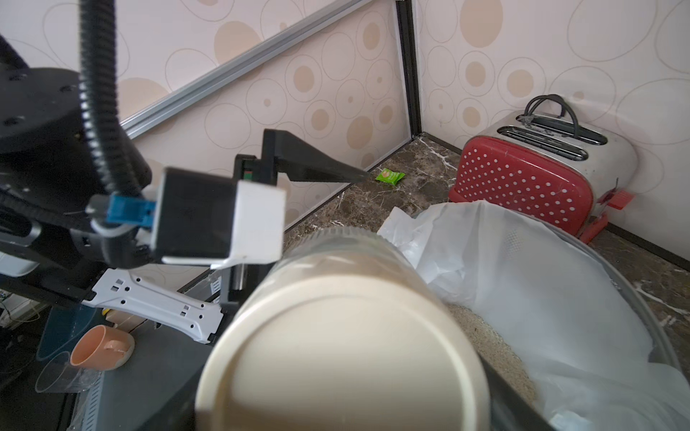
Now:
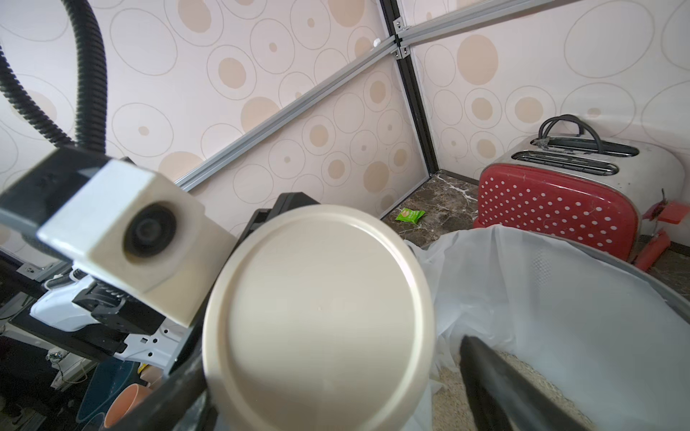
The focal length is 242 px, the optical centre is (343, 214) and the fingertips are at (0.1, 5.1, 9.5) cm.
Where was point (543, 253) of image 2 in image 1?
[518, 230]
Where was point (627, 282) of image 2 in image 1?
[584, 262]
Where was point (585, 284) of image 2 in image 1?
[548, 260]
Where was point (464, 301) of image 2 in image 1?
[442, 266]
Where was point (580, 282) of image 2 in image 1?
[544, 257]
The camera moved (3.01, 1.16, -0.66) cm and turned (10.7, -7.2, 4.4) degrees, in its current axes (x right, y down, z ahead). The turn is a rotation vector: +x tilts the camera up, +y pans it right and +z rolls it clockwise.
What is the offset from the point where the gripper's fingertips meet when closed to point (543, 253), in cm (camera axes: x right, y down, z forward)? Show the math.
Match in image 1: (518, 230)
Lens distortion: small
With the camera's turn undone = (518, 230) rotated by (-10.7, 7.2, -4.4) degrees = (578, 264)
Parallax in x = 578 − 543 = 35 px
Pixels from centre = 578 − 343 = 235 px
Depth = (focal length × move right − pixels from centre × move ahead) / parallax = (242 × 3.01 − 235 × (-0.66)) / 35 = (728.42 − (-155.1)) / 35 = 883.52 / 35 = 25.2 cm
Right of the camera ≈ 20.9 cm
Down from the camera ≈ 3.8 cm
From the fingertips = (right, down, depth) − fingertips = (20.9, 3.8, 25.2) − (0.1, 5.1, 9.5) = (20.8, -1.3, 15.7) cm
If I closed now, would that point be between the fingertips? no
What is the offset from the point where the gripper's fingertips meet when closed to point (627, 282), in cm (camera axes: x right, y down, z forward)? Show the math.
Match in image 1: (584, 262)
Lens distortion: small
With the camera's turn undone = (584, 262) rotated by (-10.7, 7.2, -4.4) degrees = (676, 299)
Parallax in x = 676 − 627 = 49 px
Pixels from centre = 676 − 343 = 333 px
Depth = (focal length × move right − pixels from centre × move ahead) / parallax = (242 × 3.01 − 333 × (-0.66)) / 49 = (728.42 − (-219.78)) / 49 = 948.2 / 49 = 19.4 cm
Right of the camera ≈ 22.9 cm
Down from the camera ≈ 5.1 cm
From the fingertips = (right, down, depth) − fingertips = (22.9, 5.1, 19.4) − (0.1, 5.1, 9.5) = (22.8, 0.0, 9.9) cm
If I closed now, would that point be between the fingertips? no
